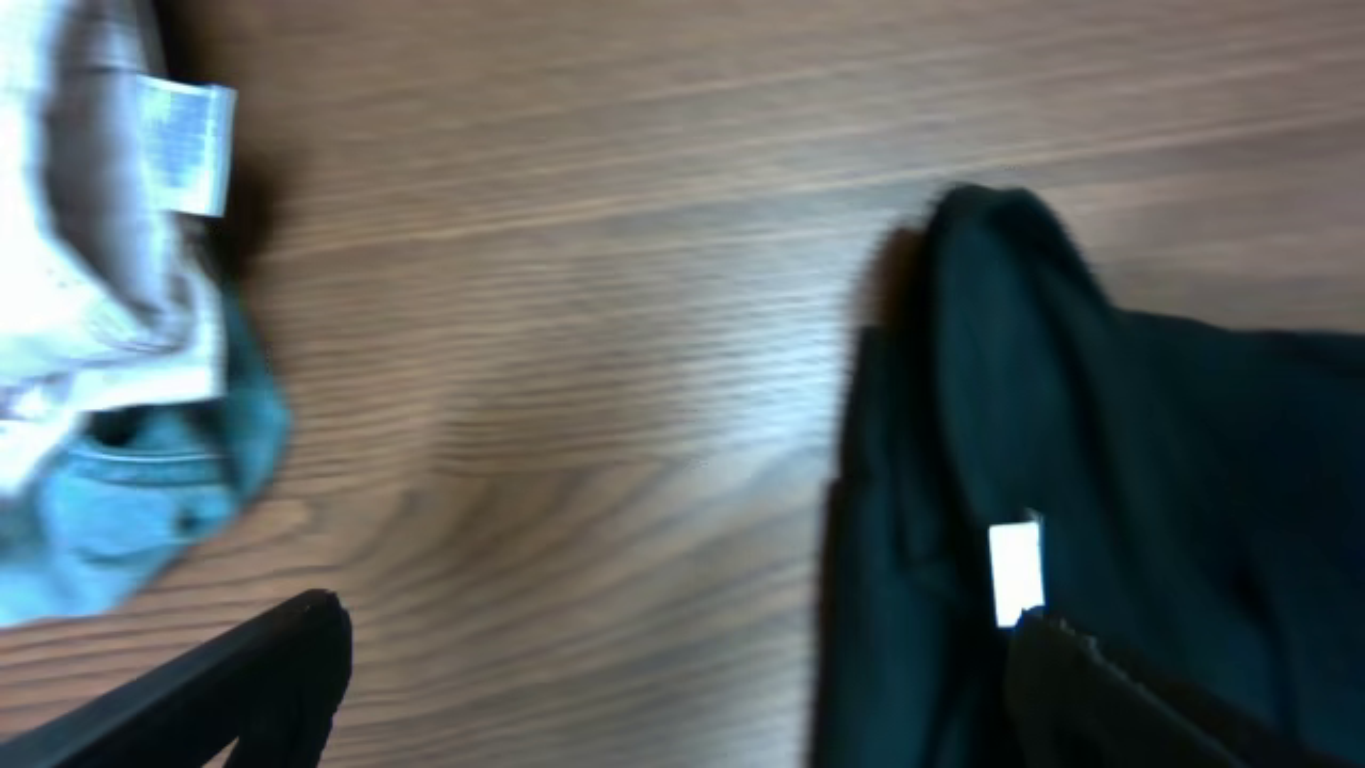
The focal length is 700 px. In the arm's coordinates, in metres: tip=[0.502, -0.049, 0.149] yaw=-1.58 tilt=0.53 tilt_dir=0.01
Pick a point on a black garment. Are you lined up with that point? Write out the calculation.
Black garment: at (965, 457)
Where the gripper would land: (687, 512)
Error right in the picture ~ 0.083 m
Error up in the picture ~ 0.021 m
Picture right, in the arm's axes = (cos(yaw), sin(yaw)) = (cos(-1.58), sin(-1.58)) = (-0.009, -1.000)
Picture up, in the arm's axes = (-sin(yaw), cos(yaw)) = (1.000, -0.009)
Move = error right * picture right + error up * picture up = 0.083 * (-0.009, -1.000) + 0.021 * (1.000, -0.009) = (0.020, -0.083) m
Target = tip + move = (0.502, -0.049) + (0.020, -0.083) = (0.522, -0.132) m
Length of the move = sqrt(0.020**2 + (-0.083)**2) = 0.085 m
Lined up (within 0.02 m)? 0.085 >= 0.02, so no
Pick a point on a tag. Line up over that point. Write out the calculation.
Tag: at (186, 109)
Where the gripper would land: (687, 512)
Error right in the picture ~ -0.142 m
Error up in the picture ~ 0.119 m
Picture right, in the arm's axes = (cos(yaw), sin(yaw)) = (cos(-1.58), sin(-1.58)) = (-0.009, -1.000)
Picture up, in the arm's axes = (-sin(yaw), cos(yaw)) = (1.000, -0.009)
Move = error right * picture right + error up * picture up = -0.142 * (-0.009, -1.000) + 0.119 * (1.000, -0.009) = (0.120, 0.141) m
Target = tip + move = (0.502, -0.049) + (0.120, 0.141) = (0.622, 0.092) m
Length of the move = sqrt(0.120**2 + 0.141**2) = 0.185 m
Lined up before the move (within 0.02 m)? 0.185 >= 0.02, so no
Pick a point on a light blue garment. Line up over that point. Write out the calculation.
Light blue garment: at (167, 466)
Where the gripper would land: (687, 512)
Error right in the picture ~ -0.151 m
Error up in the picture ~ 0.018 m
Picture right, in the arm's axes = (cos(yaw), sin(yaw)) = (cos(-1.58), sin(-1.58)) = (-0.009, -1.000)
Picture up, in the arm's axes = (-sin(yaw), cos(yaw)) = (1.000, -0.009)
Move = error right * picture right + error up * picture up = -0.151 * (-0.009, -1.000) + 0.018 * (1.000, -0.009) = (0.019, 0.151) m
Target = tip + move = (0.502, -0.049) + (0.019, 0.151) = (0.521, 0.102) m
Length of the move = sqrt(0.019**2 + 0.151**2) = 0.152 m
Lined up before the move (within 0.02 m)? 0.152 >= 0.02, so no
